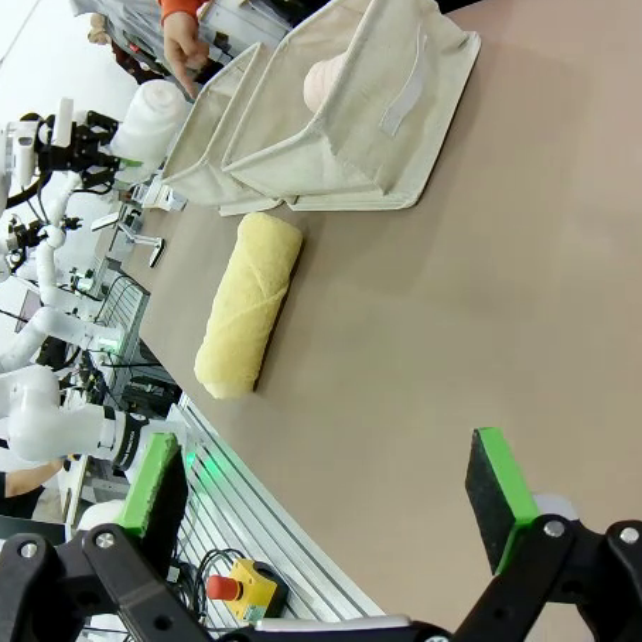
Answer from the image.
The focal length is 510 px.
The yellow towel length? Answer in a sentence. The longest measurement of the yellow towel is around 0.223 m.
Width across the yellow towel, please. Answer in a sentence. The span of the yellow towel from edge to edge is 0.076 m.
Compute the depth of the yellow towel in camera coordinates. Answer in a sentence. The scene depth at the yellow towel is 0.590 m.
